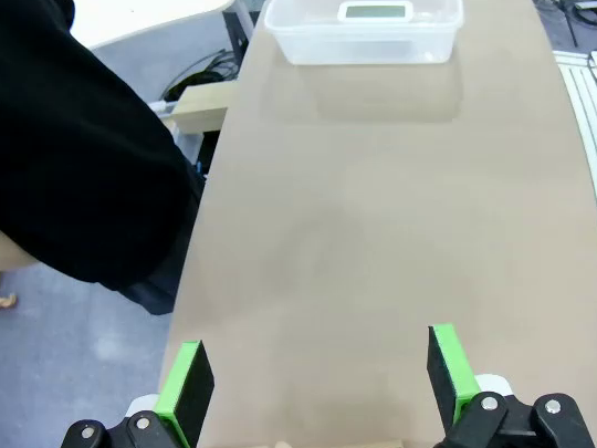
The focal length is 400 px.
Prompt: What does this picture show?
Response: It shows a gripper's view over a mostly bare tan table with a clear plastic container at the far end and a person in black at the left.

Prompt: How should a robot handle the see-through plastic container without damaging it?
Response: Grip it gently but firmly by its rim or sides, and keep it level so it doesn't tip.

Prompt: Is the point at 355,438 more in the foreground than the tub located at 301,42? Return a boolean.
Response: True

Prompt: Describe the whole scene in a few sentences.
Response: A long tan tabletop runs away from the camera, with a clear plastic container at its far end and two black and green gripper fingers at the near edge. Someone in dark clothing is on the left beside the table. The floor around it is grey, and there are some dark cables in the background.

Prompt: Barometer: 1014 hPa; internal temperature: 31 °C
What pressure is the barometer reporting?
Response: The barometer is reporting 1014 hPa.

